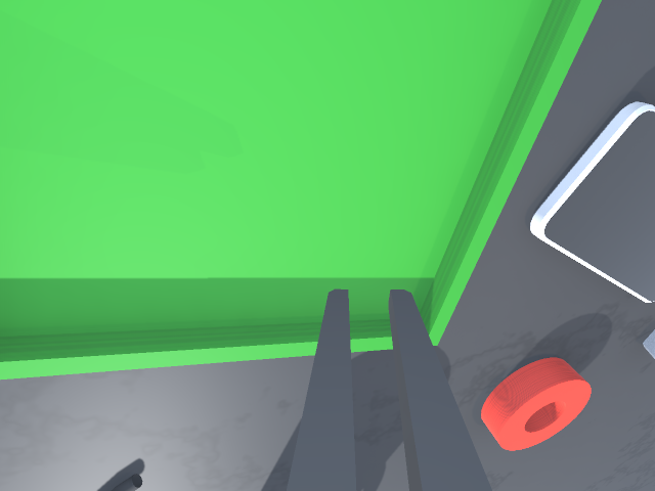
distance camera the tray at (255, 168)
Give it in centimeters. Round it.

13 cm

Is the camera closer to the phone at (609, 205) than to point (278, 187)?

No

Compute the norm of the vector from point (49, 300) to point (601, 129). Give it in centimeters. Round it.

22 cm

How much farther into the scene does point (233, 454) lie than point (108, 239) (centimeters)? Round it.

9 cm

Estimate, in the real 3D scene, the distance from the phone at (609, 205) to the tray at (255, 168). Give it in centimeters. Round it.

17 cm

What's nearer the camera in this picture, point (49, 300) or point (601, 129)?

Point (49, 300)

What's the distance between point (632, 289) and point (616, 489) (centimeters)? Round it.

43 cm

